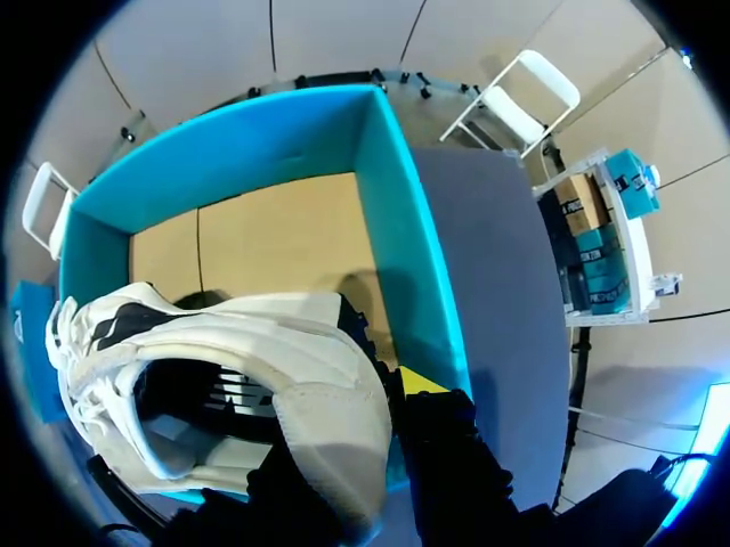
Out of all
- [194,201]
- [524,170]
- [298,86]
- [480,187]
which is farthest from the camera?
[298,86]

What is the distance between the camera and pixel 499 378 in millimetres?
291

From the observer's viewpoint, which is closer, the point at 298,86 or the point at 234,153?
the point at 234,153

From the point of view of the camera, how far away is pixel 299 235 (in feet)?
0.842

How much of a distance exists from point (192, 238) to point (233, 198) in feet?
0.239

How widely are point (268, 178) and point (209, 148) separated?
9.1 centimetres

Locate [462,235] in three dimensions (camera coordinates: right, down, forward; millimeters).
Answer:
(110, -61, 307)

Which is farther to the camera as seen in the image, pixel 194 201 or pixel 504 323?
pixel 504 323

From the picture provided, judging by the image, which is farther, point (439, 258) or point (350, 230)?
point (350, 230)

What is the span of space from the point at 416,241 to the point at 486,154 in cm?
31.4

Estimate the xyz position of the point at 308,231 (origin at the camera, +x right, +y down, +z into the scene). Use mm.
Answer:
(-82, -55, 259)

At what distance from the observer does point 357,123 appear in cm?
19.2

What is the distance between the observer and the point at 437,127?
1.314m

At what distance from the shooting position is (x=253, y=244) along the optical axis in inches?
9.61

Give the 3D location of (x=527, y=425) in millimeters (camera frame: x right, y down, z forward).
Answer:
(245, 243, 292)

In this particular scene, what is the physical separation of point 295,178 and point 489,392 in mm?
380

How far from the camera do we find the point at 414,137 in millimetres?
1253

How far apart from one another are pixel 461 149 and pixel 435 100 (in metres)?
1.529

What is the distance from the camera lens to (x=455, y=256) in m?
0.300

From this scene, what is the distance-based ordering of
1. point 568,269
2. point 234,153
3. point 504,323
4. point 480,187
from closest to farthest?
point 234,153, point 504,323, point 480,187, point 568,269

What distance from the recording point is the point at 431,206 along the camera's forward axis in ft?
0.997

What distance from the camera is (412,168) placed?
145 mm

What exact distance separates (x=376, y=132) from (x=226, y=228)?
20.1cm
